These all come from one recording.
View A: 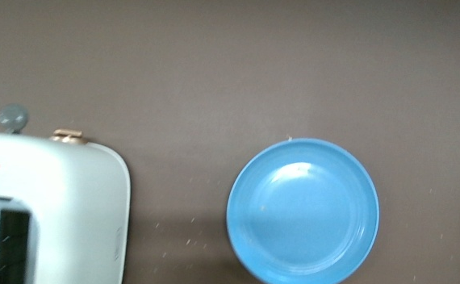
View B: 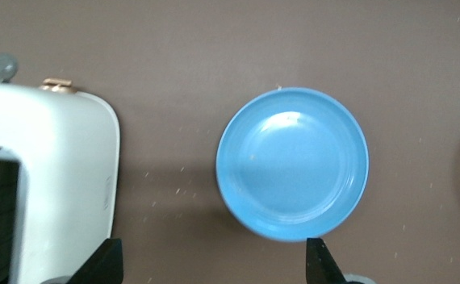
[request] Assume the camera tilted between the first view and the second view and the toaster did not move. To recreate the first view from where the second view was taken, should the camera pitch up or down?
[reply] up
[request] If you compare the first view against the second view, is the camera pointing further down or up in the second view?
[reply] down
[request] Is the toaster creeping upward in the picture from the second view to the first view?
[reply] no
